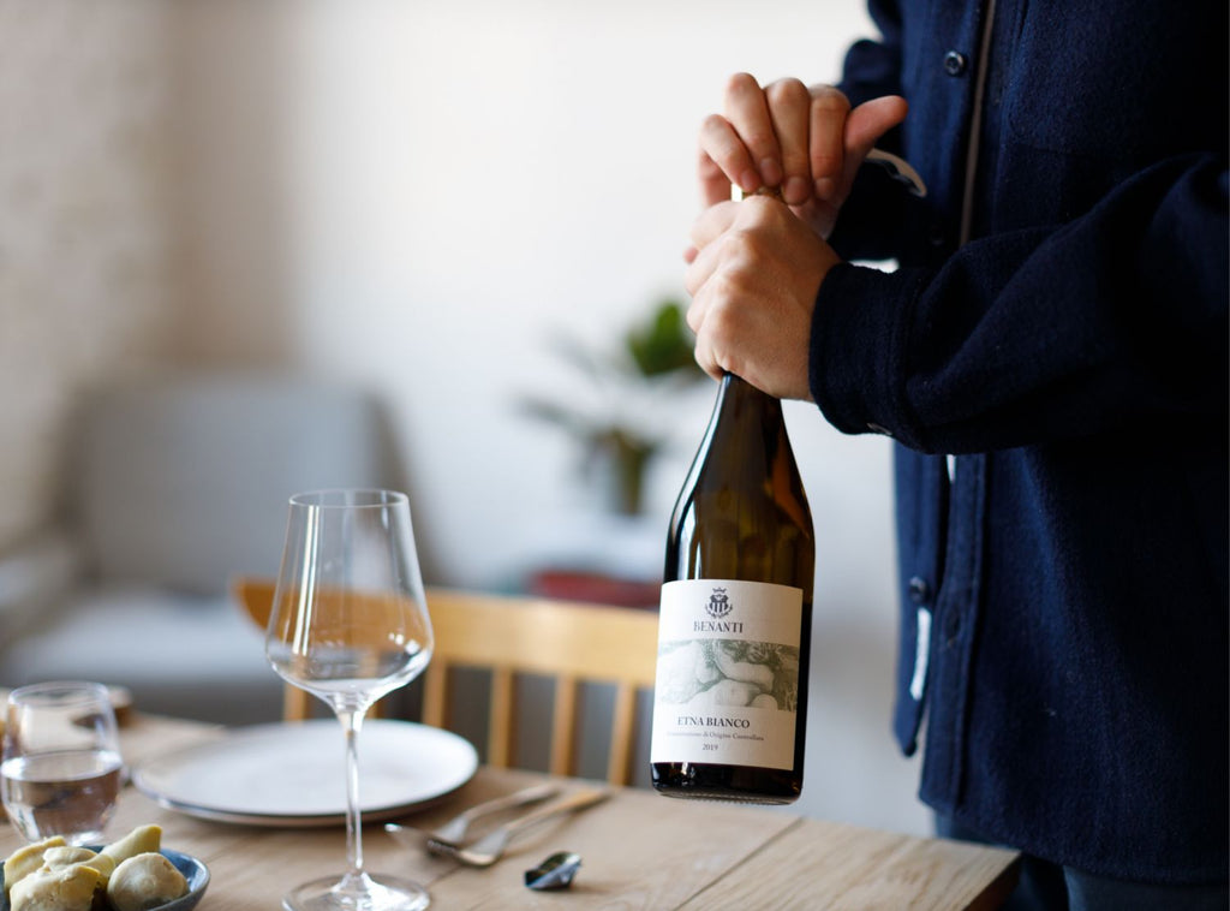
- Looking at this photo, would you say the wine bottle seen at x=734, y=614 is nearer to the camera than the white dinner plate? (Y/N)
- Y.
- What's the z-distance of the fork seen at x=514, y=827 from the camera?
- The camera sees the fork seen at x=514, y=827 at a depth of 4.6 feet.
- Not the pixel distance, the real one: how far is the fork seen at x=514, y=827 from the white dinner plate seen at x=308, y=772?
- The distance separating the fork seen at x=514, y=827 and the white dinner plate seen at x=308, y=772 is roughly 0.6 feet.
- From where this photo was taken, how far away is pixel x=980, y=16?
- Along the camera's viewing axis, pixel x=980, y=16 is 4.4 feet out.
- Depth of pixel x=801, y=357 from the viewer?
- The camera is separated from pixel x=801, y=357 by 4.1 feet.
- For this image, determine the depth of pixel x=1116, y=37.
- The distance between the lens and pixel x=1116, y=37 is 4.1 feet.
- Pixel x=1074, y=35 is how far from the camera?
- From the lens, pixel x=1074, y=35 is about 4.2 feet away.
